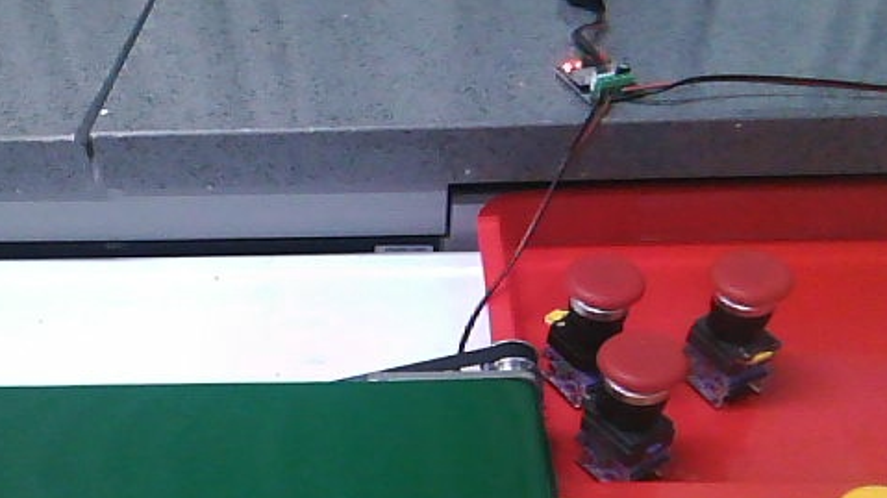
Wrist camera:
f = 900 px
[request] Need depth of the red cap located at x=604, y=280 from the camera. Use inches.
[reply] Approximately 17.4in
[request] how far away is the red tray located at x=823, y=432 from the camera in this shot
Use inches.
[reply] Approximately 18.0in
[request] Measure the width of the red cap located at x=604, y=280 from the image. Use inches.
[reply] Approximately 1.4in
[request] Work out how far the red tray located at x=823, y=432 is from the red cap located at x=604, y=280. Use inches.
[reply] Approximately 5.4in
